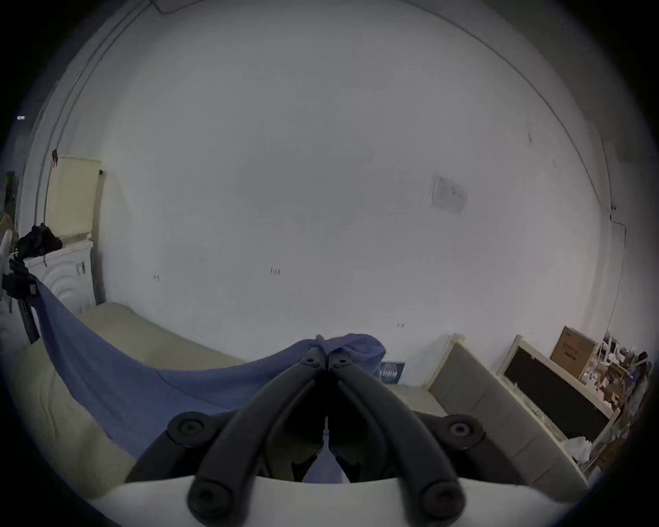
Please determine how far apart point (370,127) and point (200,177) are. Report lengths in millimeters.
Approximately 756 millimeters
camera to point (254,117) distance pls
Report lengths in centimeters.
Approximately 63.6 centimeters
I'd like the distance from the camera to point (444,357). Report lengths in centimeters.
Approximately 84.5 centimeters
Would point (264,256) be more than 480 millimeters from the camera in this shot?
Yes
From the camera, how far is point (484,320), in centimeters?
Approximately 88.3 centimeters
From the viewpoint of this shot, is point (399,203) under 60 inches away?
Yes
